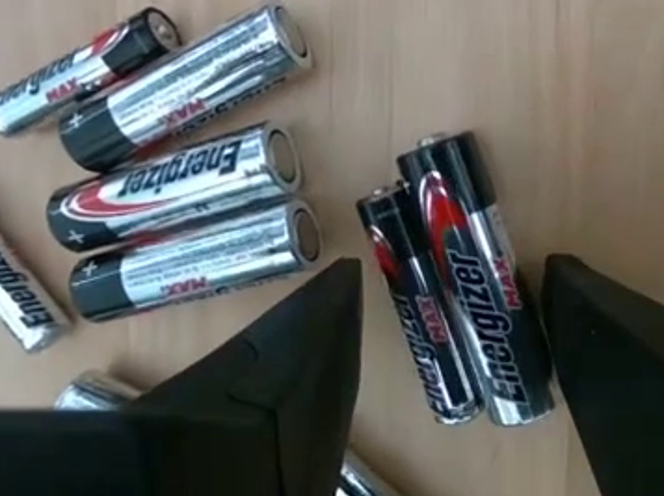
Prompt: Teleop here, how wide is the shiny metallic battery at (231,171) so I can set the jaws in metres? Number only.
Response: 0.013

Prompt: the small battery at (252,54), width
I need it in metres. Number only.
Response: 0.012

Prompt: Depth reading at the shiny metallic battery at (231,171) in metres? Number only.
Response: 0.104

